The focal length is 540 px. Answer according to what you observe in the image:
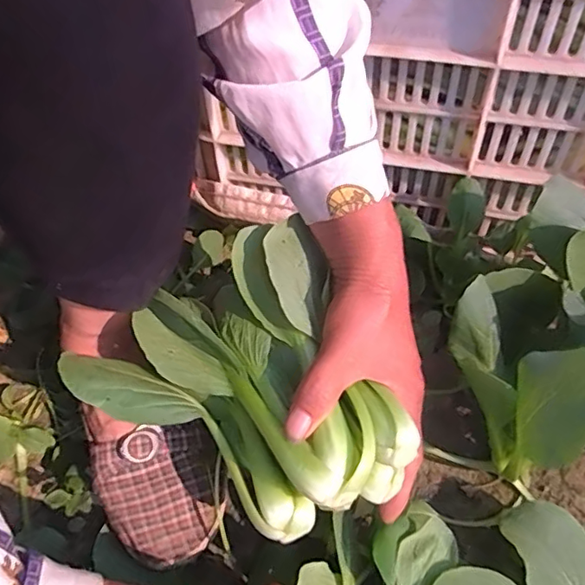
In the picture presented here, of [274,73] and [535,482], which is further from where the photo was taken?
[535,482]

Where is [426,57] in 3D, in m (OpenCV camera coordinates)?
(0.095, -0.166, 0.386)

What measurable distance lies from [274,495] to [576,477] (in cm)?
23.7

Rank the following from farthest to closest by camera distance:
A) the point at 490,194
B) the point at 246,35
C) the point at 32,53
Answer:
the point at 490,194 > the point at 246,35 > the point at 32,53

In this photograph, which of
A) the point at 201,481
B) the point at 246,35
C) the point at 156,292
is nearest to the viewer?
the point at 246,35

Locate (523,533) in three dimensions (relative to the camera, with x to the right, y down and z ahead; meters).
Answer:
(0.145, 0.151, 0.341)

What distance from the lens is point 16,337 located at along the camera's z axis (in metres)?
0.518

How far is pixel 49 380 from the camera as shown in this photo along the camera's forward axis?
0.477m

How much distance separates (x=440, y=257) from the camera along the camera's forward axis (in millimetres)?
454

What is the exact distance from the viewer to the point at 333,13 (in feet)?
1.013

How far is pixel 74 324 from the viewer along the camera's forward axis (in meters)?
0.375

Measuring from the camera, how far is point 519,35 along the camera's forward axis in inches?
14.62

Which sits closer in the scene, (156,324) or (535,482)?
(156,324)

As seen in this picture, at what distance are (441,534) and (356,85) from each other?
0.890ft

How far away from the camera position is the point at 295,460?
27.7 centimetres

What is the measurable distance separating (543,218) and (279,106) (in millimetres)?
208

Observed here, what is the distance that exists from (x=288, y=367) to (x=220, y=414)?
0.180ft

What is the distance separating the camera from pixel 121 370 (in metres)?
0.332

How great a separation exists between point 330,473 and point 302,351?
70mm

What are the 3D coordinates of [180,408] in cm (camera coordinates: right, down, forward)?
(-6.7, 7.0, 32.5)

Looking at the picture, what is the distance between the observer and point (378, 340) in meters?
0.300

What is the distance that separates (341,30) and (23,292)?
41.3 cm

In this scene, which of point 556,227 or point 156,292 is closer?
point 156,292
